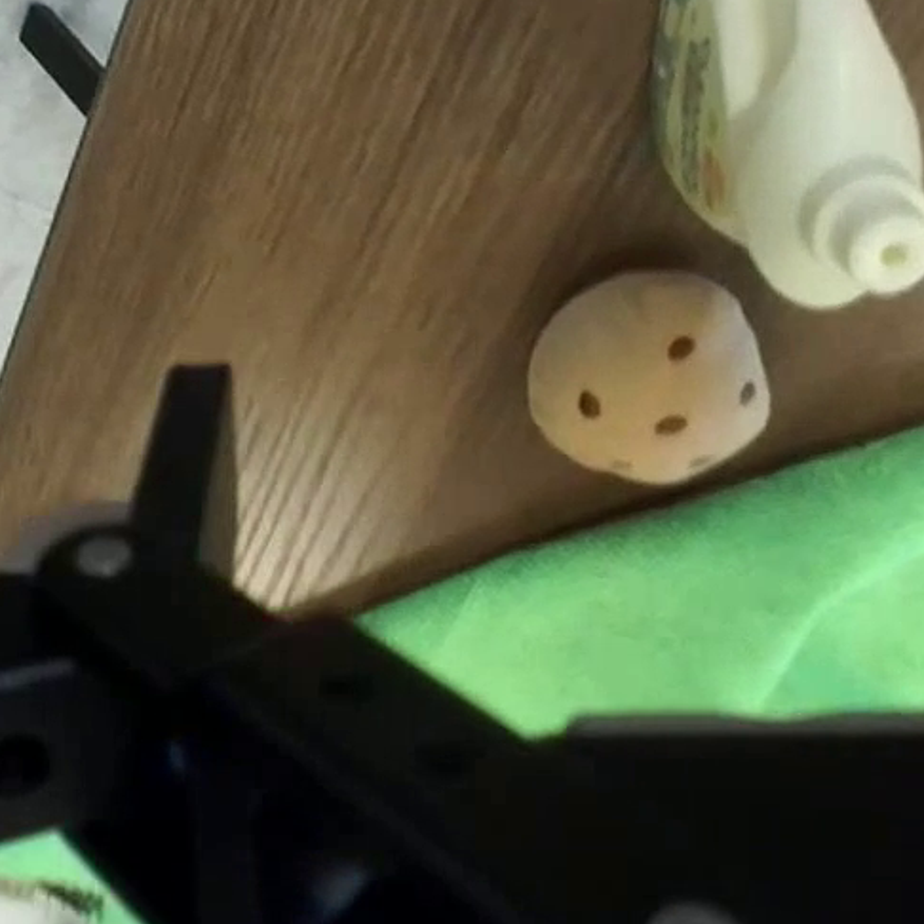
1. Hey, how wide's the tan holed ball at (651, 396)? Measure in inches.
2.1
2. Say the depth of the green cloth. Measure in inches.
13.1
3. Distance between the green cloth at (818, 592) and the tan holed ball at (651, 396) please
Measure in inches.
3.0
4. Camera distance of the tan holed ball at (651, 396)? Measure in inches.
11.8
